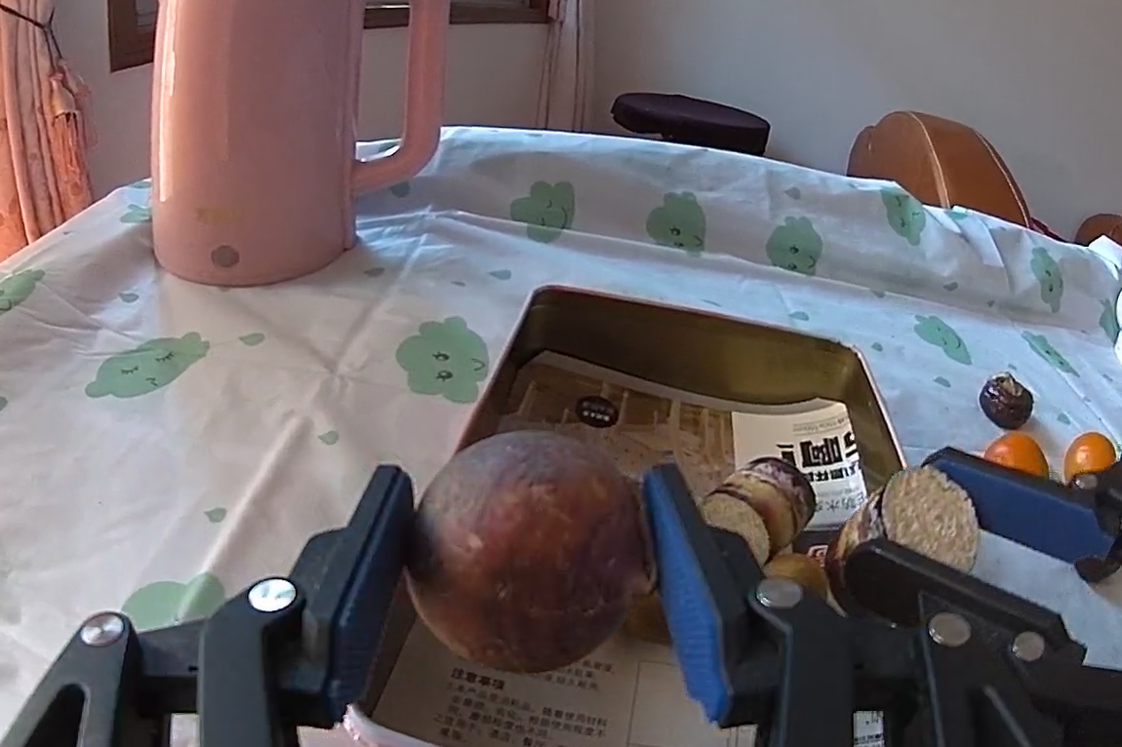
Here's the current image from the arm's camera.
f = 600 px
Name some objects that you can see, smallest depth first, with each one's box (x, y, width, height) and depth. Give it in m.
1. brown leather chair: [846, 111, 190, 116]; 1.150 m
2. dark stool: [611, 93, 159, 62]; 1.922 m

